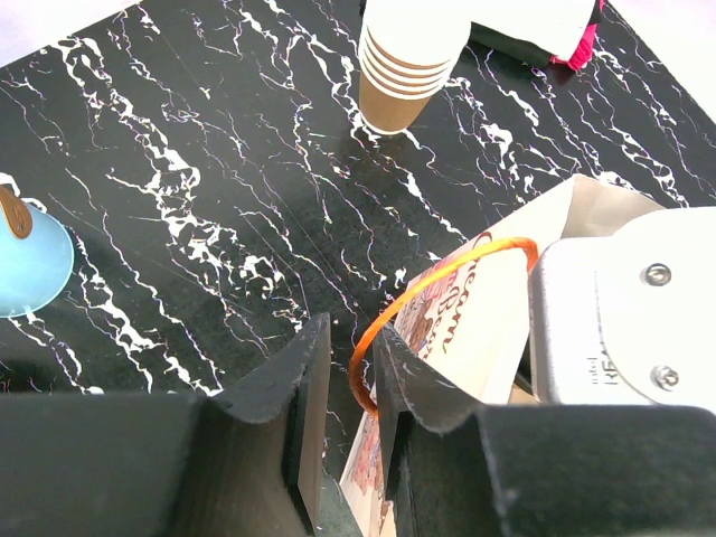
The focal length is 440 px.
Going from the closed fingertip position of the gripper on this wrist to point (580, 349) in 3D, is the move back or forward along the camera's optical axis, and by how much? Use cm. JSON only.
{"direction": "back", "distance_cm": 6.0}

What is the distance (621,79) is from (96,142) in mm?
620

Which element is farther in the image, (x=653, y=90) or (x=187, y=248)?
(x=653, y=90)

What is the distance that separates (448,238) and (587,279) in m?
0.382

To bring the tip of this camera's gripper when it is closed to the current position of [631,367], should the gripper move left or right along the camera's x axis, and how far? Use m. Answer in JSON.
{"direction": "right", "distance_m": 0.055}

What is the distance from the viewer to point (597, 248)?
0.094 m

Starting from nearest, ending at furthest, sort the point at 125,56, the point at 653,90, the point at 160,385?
the point at 160,385 → the point at 125,56 → the point at 653,90

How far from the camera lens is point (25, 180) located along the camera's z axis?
1.390 feet

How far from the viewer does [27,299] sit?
378 mm

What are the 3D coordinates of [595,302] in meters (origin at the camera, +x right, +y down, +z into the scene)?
(0.049, 0.006, 0.091)

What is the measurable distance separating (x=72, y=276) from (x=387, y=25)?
0.365m

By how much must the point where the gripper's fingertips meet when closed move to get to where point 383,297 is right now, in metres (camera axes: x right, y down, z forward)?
(0.026, 0.006, 0.300)

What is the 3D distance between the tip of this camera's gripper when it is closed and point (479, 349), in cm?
8.3

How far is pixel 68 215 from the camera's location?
0.423 meters

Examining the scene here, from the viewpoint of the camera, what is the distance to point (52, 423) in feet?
0.108

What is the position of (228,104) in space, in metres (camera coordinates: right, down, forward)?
(-0.141, -0.181, 0.468)

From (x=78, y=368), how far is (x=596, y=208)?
1.427 feet

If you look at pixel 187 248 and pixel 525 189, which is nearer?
pixel 187 248

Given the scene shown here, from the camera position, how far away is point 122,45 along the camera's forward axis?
465 mm

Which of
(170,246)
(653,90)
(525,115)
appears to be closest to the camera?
(170,246)

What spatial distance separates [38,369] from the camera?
1.288ft

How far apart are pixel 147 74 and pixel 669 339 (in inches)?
20.71

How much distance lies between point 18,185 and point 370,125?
0.359 metres

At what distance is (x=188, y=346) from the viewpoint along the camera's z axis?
414mm

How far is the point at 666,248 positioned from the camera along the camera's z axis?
0.088m

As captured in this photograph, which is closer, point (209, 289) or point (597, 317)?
point (597, 317)

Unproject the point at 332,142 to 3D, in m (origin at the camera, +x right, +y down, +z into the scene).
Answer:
(-0.029, -0.142, 0.476)
